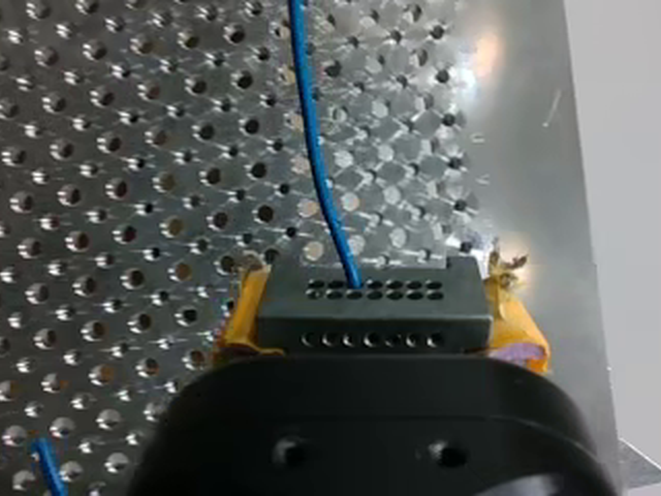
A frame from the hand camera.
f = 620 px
Query: i need the depth for the spot at pixel column 34, row 385
[A] 28.3 cm [B] 13.4 cm
Result: [A]
Query: distance the spot at pixel column 476, row 42 and the spot at pixel column 34, row 385
[A] 49.2 cm [B] 25.5 cm
Result: [B]
Query: Tell me if the spot at pixel column 164, row 224 is nearer to the camera than 50 cm.
[A] Yes [B] No
Result: [A]
